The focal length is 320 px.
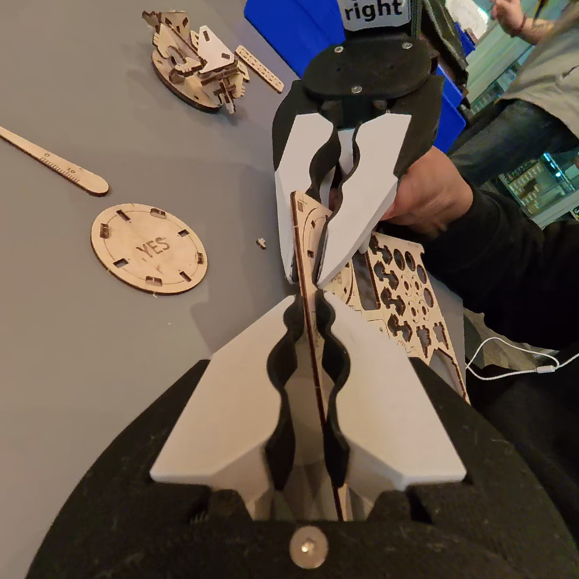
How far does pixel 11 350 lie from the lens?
0.386ft

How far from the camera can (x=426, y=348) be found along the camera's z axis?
0.815 feet

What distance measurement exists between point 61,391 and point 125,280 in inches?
2.09

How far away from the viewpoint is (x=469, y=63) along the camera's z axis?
4.851 m

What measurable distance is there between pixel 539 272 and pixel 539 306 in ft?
0.116

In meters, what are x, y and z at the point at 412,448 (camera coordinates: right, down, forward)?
(0.027, 0.035, 0.064)

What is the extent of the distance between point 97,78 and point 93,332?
16.6 cm

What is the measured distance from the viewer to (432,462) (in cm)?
6.0

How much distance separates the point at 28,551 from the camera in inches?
3.58

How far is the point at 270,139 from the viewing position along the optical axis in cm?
30.8

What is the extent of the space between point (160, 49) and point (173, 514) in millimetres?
268

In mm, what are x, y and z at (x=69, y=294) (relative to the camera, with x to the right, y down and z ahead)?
(-87, 4, 139)

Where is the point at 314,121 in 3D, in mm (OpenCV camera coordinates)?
(16, -90, 191)

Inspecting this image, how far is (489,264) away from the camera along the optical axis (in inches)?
12.67

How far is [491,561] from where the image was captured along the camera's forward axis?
0.136 feet

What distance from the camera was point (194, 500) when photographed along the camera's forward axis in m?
0.058
